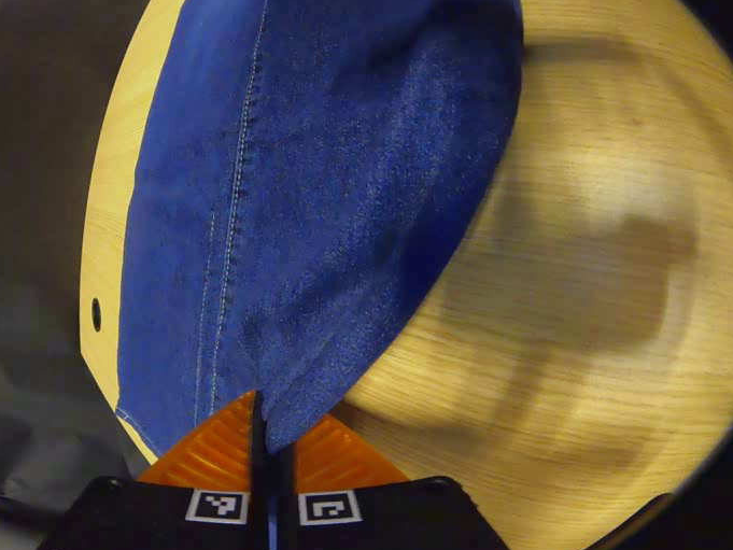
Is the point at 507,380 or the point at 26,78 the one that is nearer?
the point at 507,380

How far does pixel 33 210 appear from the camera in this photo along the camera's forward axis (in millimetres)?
395

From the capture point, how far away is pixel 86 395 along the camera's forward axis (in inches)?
20.96

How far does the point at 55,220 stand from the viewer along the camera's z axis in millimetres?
440

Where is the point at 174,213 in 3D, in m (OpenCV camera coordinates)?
(-0.148, -0.054, 0.234)

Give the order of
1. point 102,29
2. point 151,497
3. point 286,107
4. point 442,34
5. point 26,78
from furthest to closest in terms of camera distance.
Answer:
point 102,29, point 26,78, point 286,107, point 442,34, point 151,497

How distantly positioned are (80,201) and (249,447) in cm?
67.2

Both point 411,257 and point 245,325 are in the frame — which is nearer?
point 411,257

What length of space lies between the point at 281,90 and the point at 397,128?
0.280 ft

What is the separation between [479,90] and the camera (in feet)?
0.356

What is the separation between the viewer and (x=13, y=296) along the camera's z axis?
38.3 cm

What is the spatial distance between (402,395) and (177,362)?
0.626ft

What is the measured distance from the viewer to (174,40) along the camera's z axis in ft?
0.815

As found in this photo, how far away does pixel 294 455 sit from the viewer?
94mm

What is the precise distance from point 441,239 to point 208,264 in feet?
0.498

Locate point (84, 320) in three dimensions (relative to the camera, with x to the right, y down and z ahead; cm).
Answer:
(-49.9, 10.7, 46.5)

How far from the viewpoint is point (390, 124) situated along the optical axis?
0.426 feet

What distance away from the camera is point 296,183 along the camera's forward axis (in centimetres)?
16.3

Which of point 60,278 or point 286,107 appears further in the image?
point 60,278

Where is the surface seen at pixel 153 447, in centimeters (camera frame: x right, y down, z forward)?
(-20.9, 22.0, 27.5)

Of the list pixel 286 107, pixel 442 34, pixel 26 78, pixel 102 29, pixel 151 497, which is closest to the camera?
pixel 151 497

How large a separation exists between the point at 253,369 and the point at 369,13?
0.225 metres

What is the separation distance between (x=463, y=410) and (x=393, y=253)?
0.252 ft
